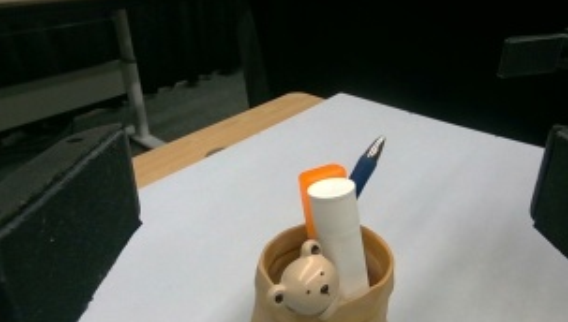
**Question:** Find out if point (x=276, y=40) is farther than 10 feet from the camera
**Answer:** No

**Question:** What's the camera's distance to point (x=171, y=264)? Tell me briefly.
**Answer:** The estimated depth of point (x=171, y=264) from the camera is 1.1 feet.

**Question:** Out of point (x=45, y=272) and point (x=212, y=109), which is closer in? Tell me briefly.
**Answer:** Between point (x=45, y=272) and point (x=212, y=109), the one more in the foreground is point (x=45, y=272).

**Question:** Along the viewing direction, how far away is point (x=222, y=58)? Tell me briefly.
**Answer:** Point (x=222, y=58) lies at roughly 8.9 feet from the camera.

